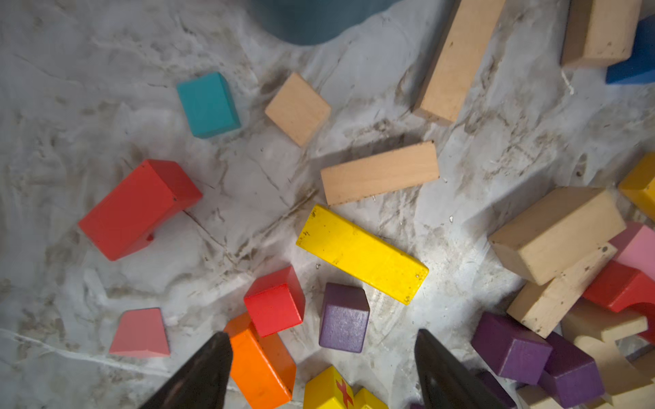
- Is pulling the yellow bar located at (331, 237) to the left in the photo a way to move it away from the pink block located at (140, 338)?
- No.
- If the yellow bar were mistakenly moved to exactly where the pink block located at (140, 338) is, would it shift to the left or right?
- Left.
